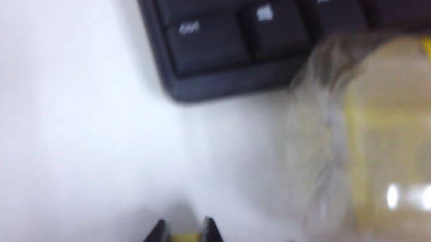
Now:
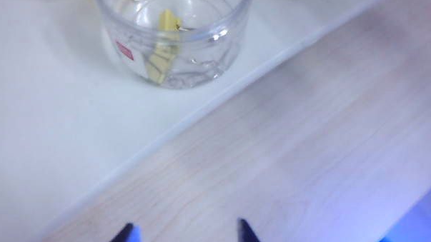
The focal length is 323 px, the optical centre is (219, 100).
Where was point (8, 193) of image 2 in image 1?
out of view
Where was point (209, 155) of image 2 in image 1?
out of view
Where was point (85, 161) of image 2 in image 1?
out of view
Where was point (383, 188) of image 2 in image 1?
out of view
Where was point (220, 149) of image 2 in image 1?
out of view
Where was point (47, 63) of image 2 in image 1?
out of view
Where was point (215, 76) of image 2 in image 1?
out of view
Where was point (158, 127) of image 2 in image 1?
out of view
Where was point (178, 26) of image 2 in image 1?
out of view
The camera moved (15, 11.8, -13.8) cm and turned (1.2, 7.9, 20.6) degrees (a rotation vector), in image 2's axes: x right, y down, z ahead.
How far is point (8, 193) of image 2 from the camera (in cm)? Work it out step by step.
In image 1: out of view, so can't triangulate
Depth ≈ 20.0 cm
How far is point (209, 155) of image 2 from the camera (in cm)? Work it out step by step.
In image 1: out of view, so can't triangulate
Depth ≈ 27.6 cm
